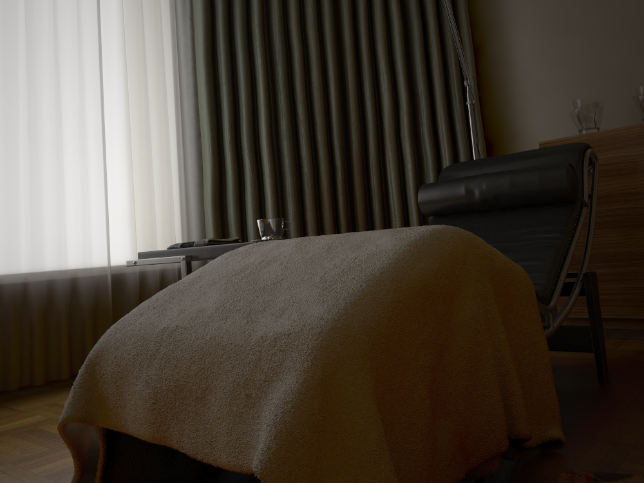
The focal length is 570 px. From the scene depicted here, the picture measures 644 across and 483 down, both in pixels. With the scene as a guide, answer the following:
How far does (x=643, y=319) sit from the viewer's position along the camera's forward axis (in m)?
2.43

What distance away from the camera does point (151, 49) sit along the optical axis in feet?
9.16

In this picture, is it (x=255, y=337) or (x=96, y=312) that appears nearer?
(x=255, y=337)

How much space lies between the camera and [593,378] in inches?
73.4

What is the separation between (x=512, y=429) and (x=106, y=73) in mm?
2311

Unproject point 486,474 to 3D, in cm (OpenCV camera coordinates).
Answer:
(30, 43, 108)

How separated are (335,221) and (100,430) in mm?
2037

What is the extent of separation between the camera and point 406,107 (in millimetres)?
3009

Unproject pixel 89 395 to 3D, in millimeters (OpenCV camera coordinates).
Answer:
(-438, 288, 1106)

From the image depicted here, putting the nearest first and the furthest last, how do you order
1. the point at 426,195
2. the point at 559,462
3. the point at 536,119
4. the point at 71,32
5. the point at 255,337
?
the point at 255,337
the point at 559,462
the point at 426,195
the point at 71,32
the point at 536,119

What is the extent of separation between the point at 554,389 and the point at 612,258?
54.4 inches

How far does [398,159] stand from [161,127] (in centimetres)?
126

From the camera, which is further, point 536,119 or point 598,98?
point 536,119

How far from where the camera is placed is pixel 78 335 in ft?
8.05

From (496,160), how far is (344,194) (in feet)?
3.18

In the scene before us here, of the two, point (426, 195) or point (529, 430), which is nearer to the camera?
point (529, 430)

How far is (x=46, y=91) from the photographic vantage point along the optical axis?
7.79 feet

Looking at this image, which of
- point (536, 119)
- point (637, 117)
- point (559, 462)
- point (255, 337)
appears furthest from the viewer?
point (536, 119)

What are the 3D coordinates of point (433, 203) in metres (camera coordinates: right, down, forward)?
(0.42, -0.15, 2.15)

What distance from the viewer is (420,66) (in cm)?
302

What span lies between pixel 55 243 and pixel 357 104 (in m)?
1.63

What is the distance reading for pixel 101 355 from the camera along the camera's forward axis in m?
1.12

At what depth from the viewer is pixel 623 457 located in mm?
1233
